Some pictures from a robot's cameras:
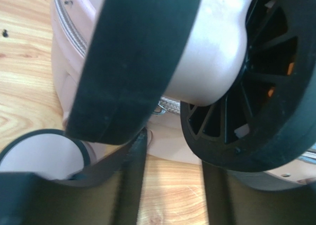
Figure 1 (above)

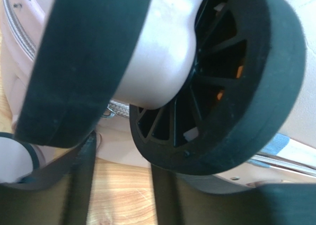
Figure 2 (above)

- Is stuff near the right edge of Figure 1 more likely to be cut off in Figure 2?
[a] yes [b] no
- b
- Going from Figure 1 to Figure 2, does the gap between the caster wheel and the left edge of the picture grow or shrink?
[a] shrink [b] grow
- a
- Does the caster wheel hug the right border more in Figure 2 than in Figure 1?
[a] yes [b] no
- b
